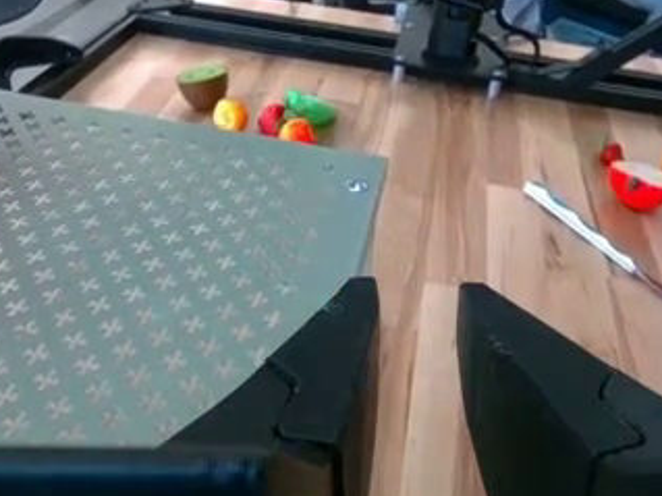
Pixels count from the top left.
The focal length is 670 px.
| the surface at (x=633, y=194) minus the surface at (x=48, y=328) depth | 34.4 cm |
| Distance (the surface at (x=48, y=328), the surface at (x=633, y=194)) | 49.1 cm |
| the surface at (x=544, y=108) distance from viewpoint | 71.0 cm |
